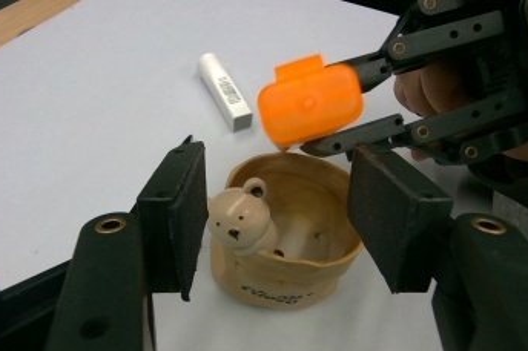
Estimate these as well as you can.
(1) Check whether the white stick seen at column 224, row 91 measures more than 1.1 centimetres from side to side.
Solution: Yes.
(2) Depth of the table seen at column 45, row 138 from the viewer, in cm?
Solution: Around 28.5 centimetres.
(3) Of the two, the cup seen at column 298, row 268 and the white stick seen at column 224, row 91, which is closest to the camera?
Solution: The cup.
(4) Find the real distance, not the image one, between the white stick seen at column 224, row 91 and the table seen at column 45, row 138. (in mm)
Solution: Around 161 millimetres.
